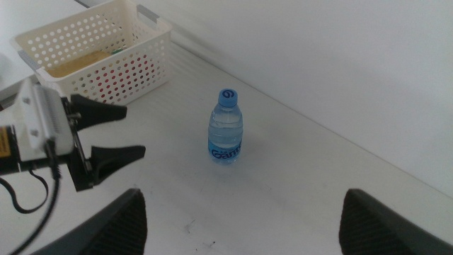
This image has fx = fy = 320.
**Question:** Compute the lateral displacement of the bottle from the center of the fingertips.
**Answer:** 0.7 cm to the left

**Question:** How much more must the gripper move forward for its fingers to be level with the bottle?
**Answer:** 42.2 cm

